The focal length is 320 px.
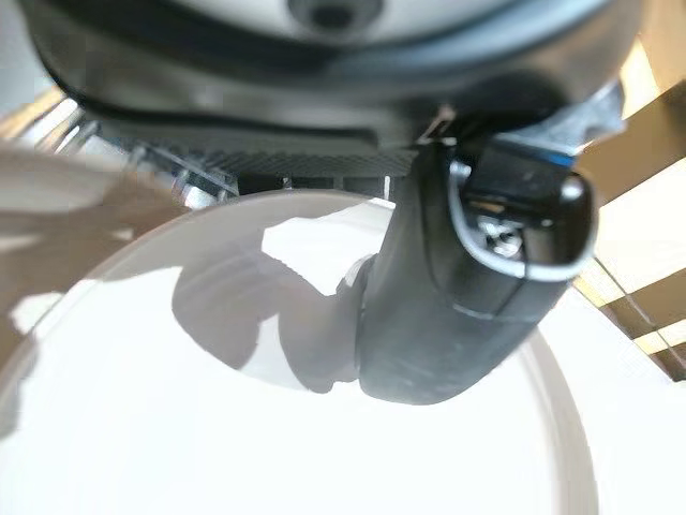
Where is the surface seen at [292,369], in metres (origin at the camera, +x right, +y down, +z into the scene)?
(-0.023, 0.034, 0.113)

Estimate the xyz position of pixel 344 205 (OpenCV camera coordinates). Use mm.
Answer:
(-5, -23, 113)

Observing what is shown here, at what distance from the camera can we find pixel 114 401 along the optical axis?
0.100 metres

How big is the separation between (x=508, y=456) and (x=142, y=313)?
13.6 cm

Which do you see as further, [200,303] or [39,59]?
[200,303]

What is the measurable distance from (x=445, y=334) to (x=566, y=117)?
0.135 ft

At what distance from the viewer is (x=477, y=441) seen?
12.1 cm

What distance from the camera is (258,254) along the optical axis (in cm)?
11.3

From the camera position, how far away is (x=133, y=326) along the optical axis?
0.101 m

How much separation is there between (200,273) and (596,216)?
10.8 cm

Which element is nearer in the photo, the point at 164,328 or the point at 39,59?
the point at 39,59

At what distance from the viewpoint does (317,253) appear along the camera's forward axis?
0.117 meters

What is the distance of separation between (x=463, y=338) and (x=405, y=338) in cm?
1.4

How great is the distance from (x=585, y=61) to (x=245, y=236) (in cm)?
9.7

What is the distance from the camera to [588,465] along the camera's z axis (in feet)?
0.356

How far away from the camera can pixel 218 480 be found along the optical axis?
0.093m

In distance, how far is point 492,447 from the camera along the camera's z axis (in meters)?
0.121

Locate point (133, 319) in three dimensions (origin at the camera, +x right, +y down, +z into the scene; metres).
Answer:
(-0.070, 0.015, 0.101)

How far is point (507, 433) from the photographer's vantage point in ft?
0.398

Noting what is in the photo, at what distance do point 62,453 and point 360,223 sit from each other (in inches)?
4.36

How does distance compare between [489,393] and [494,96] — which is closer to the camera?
[494,96]

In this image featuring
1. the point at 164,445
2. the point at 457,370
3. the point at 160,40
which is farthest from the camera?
the point at 164,445

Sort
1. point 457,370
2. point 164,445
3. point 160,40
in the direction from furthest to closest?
1. point 164,445
2. point 457,370
3. point 160,40
